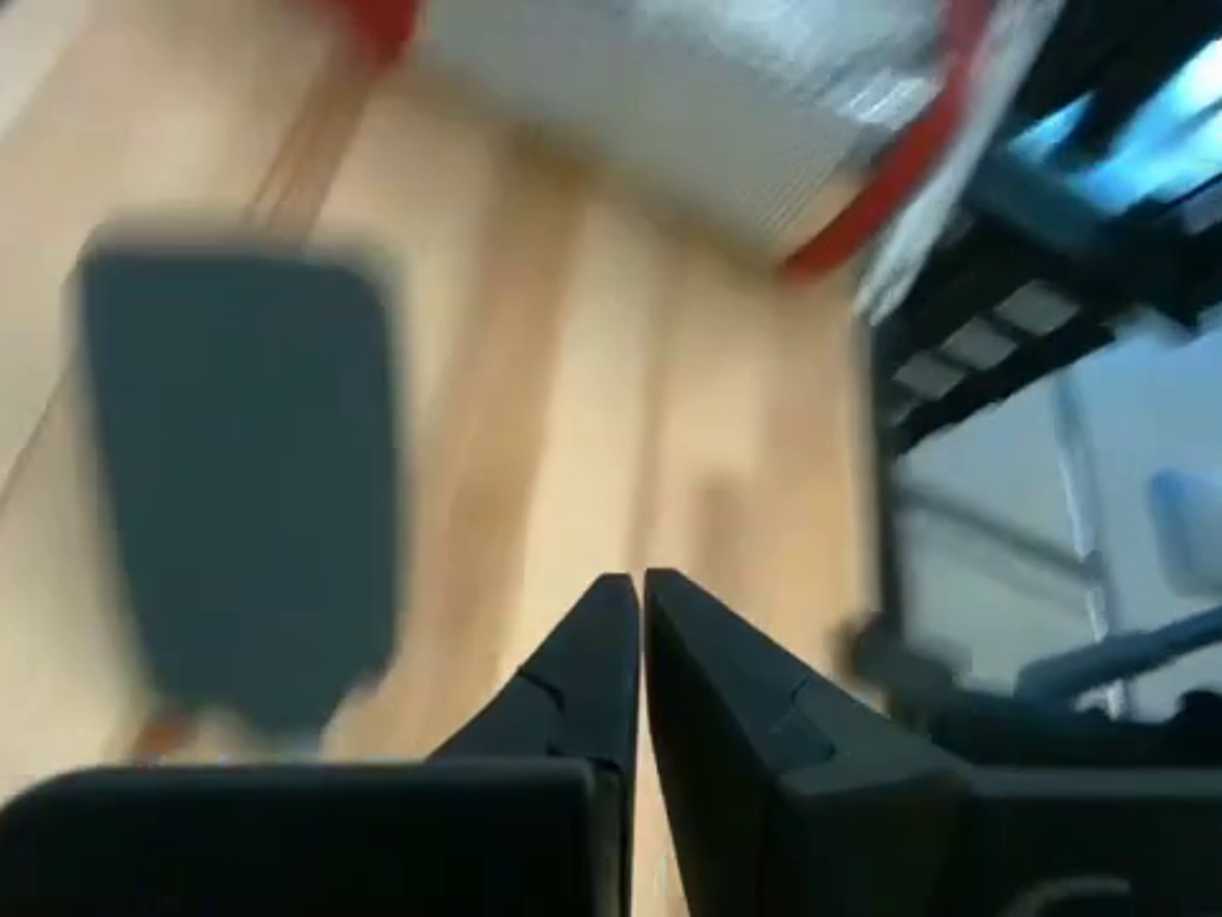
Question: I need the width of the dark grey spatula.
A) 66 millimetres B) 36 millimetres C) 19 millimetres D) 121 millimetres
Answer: A

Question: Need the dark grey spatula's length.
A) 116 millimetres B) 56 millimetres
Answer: A

